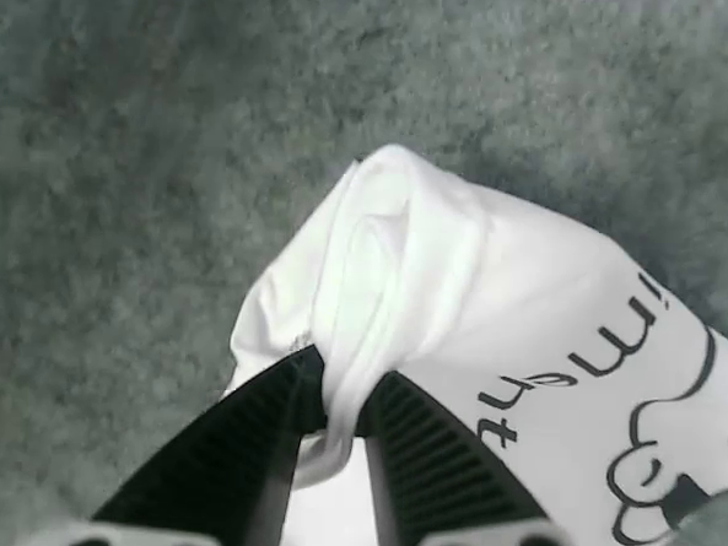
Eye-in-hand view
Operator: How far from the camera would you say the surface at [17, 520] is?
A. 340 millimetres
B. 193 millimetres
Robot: B. 193 millimetres
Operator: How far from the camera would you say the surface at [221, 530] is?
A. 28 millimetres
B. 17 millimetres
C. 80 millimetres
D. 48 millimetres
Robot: C. 80 millimetres
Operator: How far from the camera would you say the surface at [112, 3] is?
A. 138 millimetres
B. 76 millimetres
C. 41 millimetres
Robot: A. 138 millimetres
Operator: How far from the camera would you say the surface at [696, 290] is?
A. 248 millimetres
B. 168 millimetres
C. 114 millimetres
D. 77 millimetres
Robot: B. 168 millimetres
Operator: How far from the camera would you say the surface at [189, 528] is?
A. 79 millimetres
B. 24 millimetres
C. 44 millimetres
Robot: A. 79 millimetres
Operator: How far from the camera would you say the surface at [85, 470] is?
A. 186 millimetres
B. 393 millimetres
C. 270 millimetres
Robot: A. 186 millimetres
